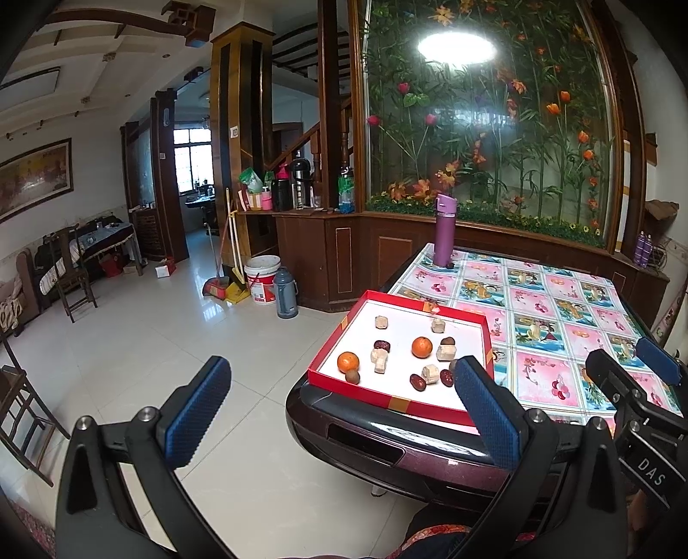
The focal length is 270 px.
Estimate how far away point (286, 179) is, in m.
1.76
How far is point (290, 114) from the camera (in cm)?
478.2
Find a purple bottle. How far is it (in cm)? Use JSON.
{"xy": [445, 230], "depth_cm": 73.6}
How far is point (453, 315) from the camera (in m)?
0.49
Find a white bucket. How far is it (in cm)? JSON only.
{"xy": [262, 280], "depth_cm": 198.1}
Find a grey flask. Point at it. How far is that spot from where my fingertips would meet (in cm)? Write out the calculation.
Where the fingertips would meet: pixel (340, 352), depth ≈ 13.1 cm
Grey flask: pixel (285, 298), depth ≈ 183.7 cm
Forward = object depth - fingertip depth = 183.7 - 13.1 = 170.6 cm
Right of the fingertips ≈ -39.1 cm
Down from the fingertips ≈ 7.1 cm
Distance = √(forward² + right² + down²) = √(170.6² + (-39.1)² + 7.1²) = 175.2 cm
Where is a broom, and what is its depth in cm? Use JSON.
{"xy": [217, 286], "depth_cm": 220.5}
